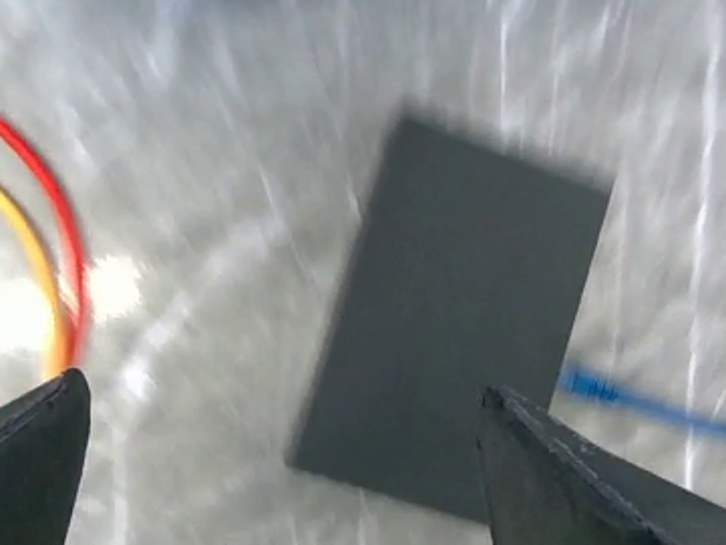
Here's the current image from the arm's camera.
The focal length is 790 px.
If you stretched a string from the surface at (354, 173) straight to the surface at (121, 173), how long would it be?
101 mm.

please estimate depth for the surface at (515, 421)
124 mm.

how far away is the surface at (59, 533) from the camera in this shot
131 mm.

How far is the surface at (141, 328) from where the picture was taken?
327 mm.

What's the distance to the surface at (139, 395) from the camera position?
325 mm.

Looking at this photo, what's the depth of the surface at (121, 173)?
331 mm.

what is distance between the surface at (515, 421) and the surface at (59, 533)
80 mm.

Find the distance between the surface at (354, 173) and the camera.
352 mm.

